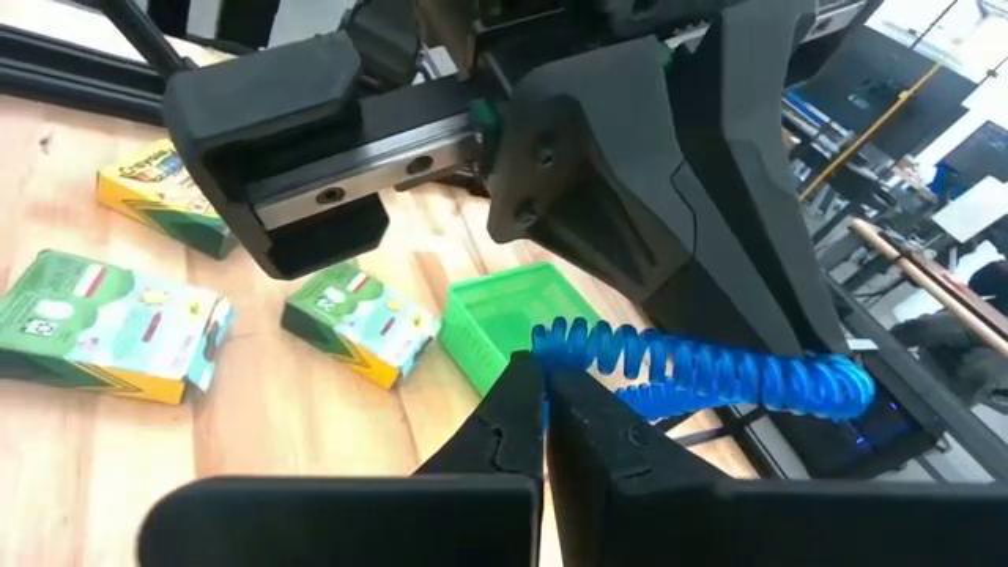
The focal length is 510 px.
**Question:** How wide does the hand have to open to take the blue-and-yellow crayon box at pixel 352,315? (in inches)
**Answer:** 4

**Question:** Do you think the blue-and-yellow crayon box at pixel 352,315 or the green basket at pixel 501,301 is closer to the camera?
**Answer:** blue-and-yellow crayon box

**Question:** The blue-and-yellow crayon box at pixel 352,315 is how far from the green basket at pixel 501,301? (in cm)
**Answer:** 16

